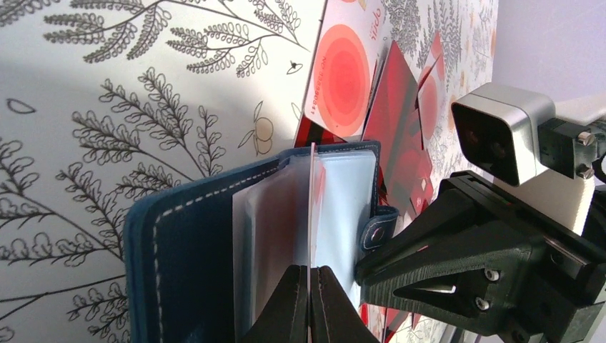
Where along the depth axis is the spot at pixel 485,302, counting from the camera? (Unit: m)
Close to 0.162 m.
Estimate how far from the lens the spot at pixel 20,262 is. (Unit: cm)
Roughly 6.3 cm from the viewpoint.
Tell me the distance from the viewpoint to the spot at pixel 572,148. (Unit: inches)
It's 5.0 in away.
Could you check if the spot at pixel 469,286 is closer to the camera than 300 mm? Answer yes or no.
Yes
